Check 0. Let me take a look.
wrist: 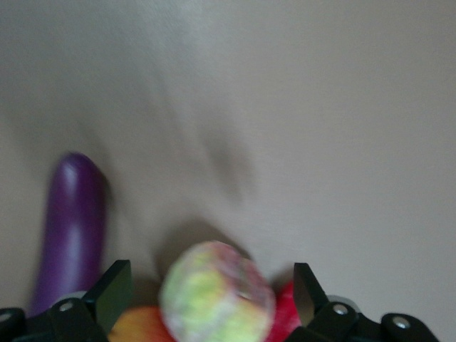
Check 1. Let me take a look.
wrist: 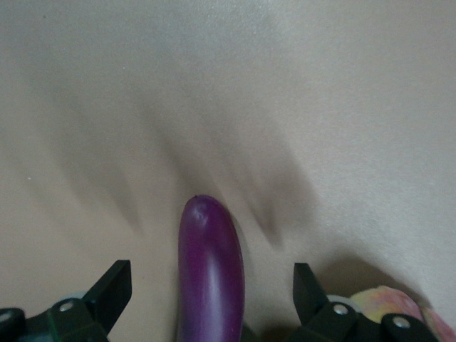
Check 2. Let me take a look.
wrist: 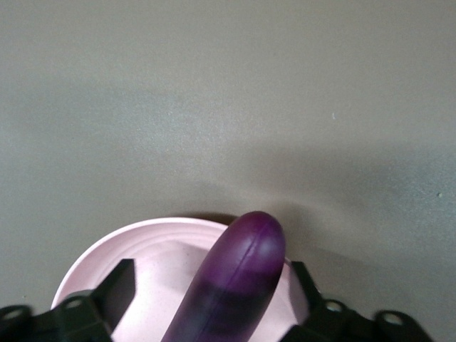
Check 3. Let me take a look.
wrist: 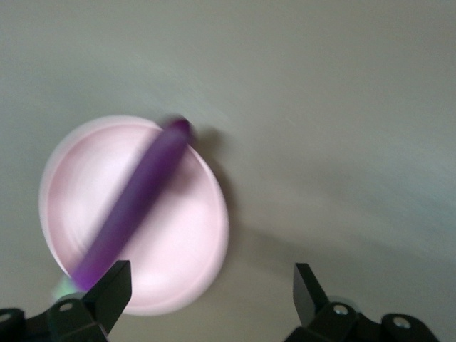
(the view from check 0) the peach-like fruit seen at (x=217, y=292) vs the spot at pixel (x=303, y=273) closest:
the spot at pixel (x=303, y=273)
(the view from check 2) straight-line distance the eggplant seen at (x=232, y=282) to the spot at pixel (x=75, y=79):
17.7 cm
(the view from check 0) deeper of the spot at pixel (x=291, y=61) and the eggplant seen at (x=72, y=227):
the spot at pixel (x=291, y=61)
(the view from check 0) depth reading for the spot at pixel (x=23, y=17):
18.2 cm
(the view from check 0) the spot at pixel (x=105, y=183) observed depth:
20.2 cm
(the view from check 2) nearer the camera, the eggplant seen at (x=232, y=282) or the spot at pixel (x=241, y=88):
the eggplant seen at (x=232, y=282)
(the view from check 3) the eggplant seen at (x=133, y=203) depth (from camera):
23.3 cm
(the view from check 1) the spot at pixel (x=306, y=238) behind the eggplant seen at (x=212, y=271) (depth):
2.4 cm
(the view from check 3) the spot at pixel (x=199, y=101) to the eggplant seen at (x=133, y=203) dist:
11.7 cm
